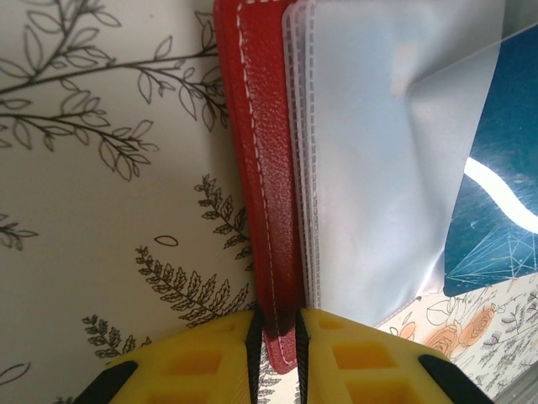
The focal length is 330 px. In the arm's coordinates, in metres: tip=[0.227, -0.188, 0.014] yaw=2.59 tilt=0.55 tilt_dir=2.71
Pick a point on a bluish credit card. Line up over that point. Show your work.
Bluish credit card: at (496, 211)
Going straight down, the gripper lands at: (277, 321)
Gap right in the image ≈ 0.113 m
Gap up in the image ≈ 0.007 m
Image right, in the arm's axes = (cos(yaw), sin(yaw)) = (cos(2.59), sin(2.59)) = (-0.852, 0.524)
Image up, in the arm's axes = (-sin(yaw), cos(yaw)) = (-0.524, -0.852)
Move = gap right × image right + gap up × image up = 0.113 × (-0.852, 0.524) + 0.007 × (-0.524, -0.852) = (-0.100, 0.053) m
Goal = tip + move = (0.227, -0.188) + (-0.100, 0.053) = (0.127, -0.135) m
Length of the move = √((-0.100)² + 0.053²) = 0.113 m
Lined up already (within 0.02 m)? 0.113 ≥ 0.02, so no
